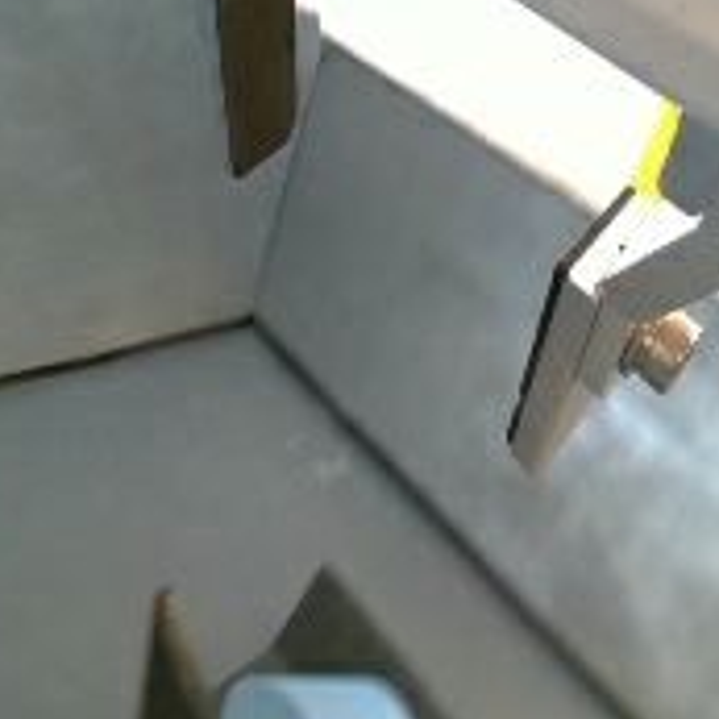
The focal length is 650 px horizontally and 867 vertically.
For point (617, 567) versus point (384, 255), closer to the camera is point (617, 567).
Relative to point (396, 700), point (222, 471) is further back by 12cm.
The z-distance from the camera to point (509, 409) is 44cm.
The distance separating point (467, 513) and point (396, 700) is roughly 15cm.
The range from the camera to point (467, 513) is 42cm.
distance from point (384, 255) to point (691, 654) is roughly 29cm
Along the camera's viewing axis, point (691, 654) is 36cm out.
